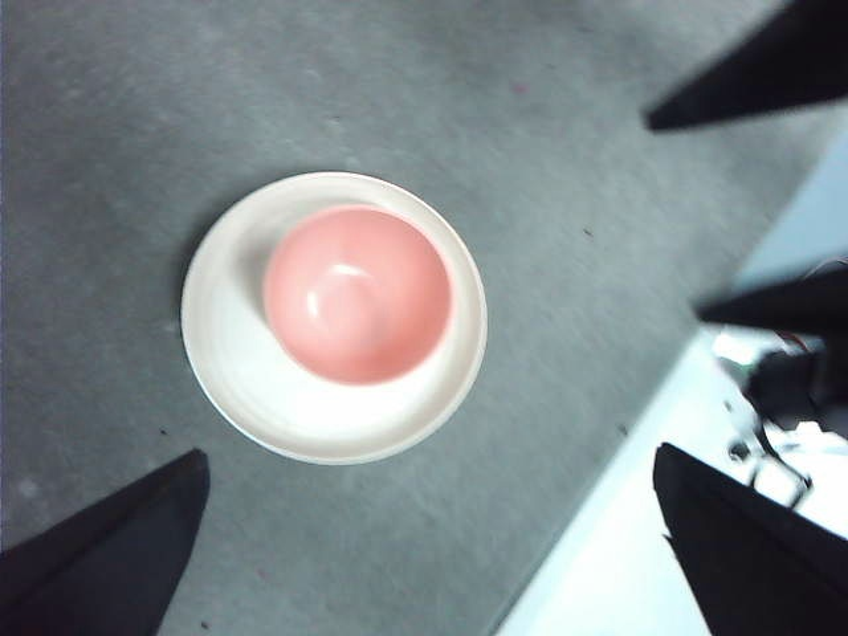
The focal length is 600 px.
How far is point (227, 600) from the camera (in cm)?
38.2
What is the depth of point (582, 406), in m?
0.469
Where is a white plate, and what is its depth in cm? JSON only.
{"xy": [308, 418], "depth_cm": 41.0}
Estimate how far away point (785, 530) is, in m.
0.086
